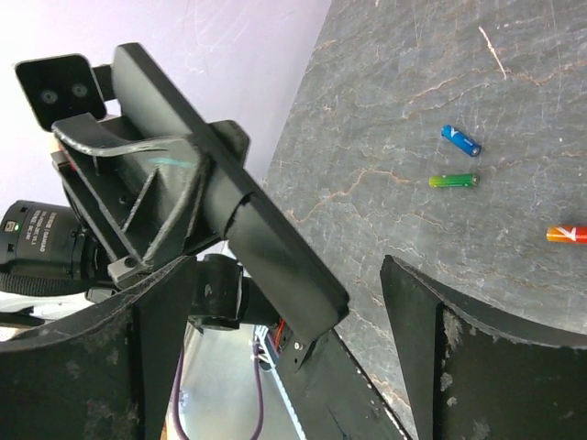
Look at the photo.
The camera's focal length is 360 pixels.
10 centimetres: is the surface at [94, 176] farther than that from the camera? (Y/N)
Y
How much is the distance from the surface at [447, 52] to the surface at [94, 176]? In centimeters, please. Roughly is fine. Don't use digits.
thirty-three centimetres
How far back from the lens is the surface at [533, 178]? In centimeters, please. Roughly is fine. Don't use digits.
twenty-five centimetres
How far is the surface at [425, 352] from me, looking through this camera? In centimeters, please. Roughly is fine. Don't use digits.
ten centimetres
